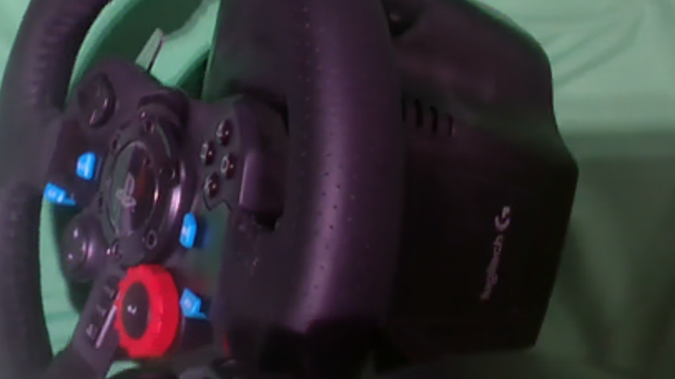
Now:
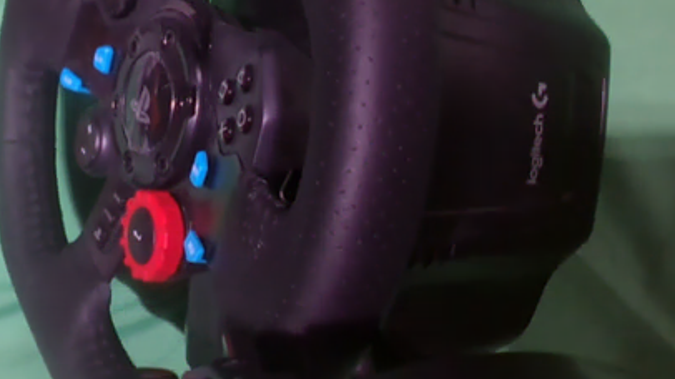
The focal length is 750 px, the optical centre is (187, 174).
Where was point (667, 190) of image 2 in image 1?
[621, 286]
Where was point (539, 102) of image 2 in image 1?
[501, 224]
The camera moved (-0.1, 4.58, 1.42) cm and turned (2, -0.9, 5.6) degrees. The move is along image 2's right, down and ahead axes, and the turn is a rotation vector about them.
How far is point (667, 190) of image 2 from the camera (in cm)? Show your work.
In image 1: (621, 286)
Lens distortion: small
With the camera's turn undone = (621, 286) rotated by (-2, 0.9, -5.6) degrees = (649, 270)
Shift in y = 270 - 190 = 80 px
Pixels from centre = 270 - 174 = 96 px
Depth = (focal length × move down - pixels from centre × move ahead) / shift = (750 × 4.58 - 96 × 1.42) / 80 = (3435 - 136.32) / 80 = 3298.68 / 80 = 41.2 cm
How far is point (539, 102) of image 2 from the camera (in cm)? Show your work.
In image 1: (501, 224)
Lens distortion: small
With the camera's turn undone = (501, 224) rotated by (-2, 0.9, -5.6) degrees = (520, 219)
Shift in y = 219 - 102 = 117 px
Pixels from centre = 219 - 174 = 45 px
Depth = (focal length × move down - pixels from centre × move ahead) / shift = (750 × 4.58 - 45 × 1.42) / 117 = (3435 - 63.9) / 117 = 3371.1 / 117 = 28.8 cm
